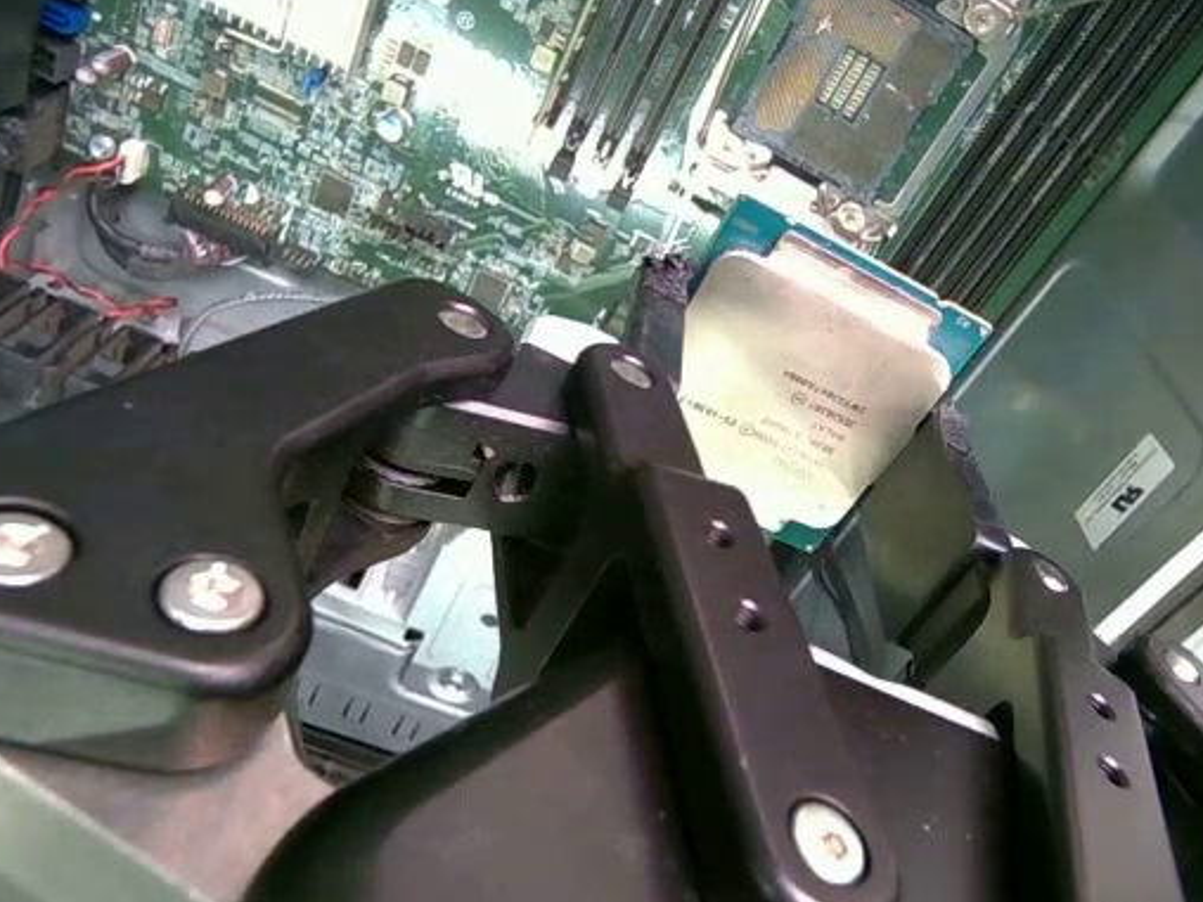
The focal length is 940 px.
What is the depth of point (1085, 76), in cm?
28.2
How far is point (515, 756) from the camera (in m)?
0.07
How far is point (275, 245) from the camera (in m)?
0.32
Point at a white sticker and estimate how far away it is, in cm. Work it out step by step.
Position in the image: (1149, 465)
Edges: (1085, 531), (1162, 450)
Apparent span = √((1162 − 1085)² + (531 − 450)²) = 112 px
Actual span ≈ 2.8 cm
Depth = focal length × actual span ÷ apparent span = 940 × 2.8 ÷ 112 = 23.5 cm
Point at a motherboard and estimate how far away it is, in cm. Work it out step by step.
Position in the image: (507, 91)
Edges: (72, 101), (1171, 101)
Apparent span = 1171 − 72 = 1099 px
Actual span ≈ 34.7 cm
Depth = focal length × actual span ÷ apparent span = 940 × 34.7 ÷ 1099 = 29.7 cm
